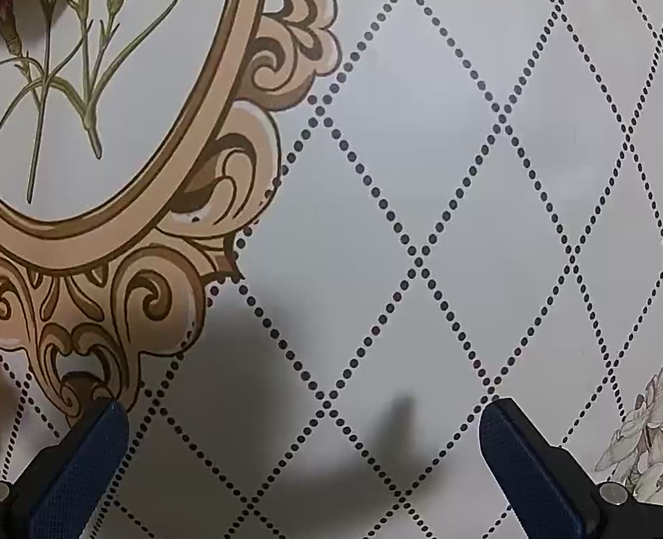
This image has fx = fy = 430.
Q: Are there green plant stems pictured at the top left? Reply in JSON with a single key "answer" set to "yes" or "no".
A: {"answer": "yes"}
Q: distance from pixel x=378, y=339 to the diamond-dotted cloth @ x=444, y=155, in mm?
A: 70 mm
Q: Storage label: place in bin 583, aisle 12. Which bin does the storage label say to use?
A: The label says to use bin 583.
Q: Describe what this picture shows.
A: Two dark gripper fingers are over a pale surface decorated with dotted diamonds, part of an ornate tan frame with plant stems inside it, and a pale flower at the right edge.
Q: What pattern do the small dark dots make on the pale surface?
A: The dots form crossing diagonal lines that make a diamond grid.
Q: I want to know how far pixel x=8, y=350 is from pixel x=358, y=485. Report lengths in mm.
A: 162 mm
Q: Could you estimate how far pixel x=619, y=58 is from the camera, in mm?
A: 139 mm
